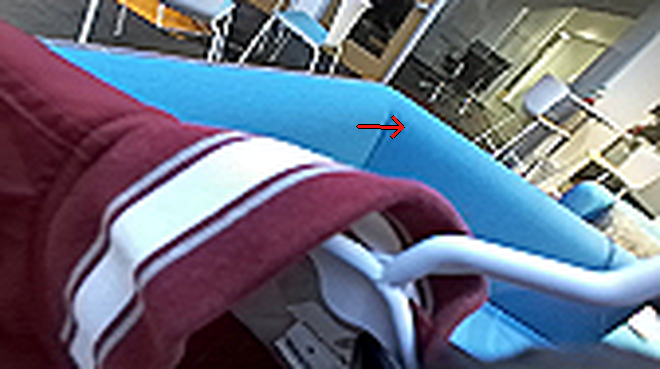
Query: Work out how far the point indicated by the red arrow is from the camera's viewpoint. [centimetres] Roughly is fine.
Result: Somewhere near 90cm.
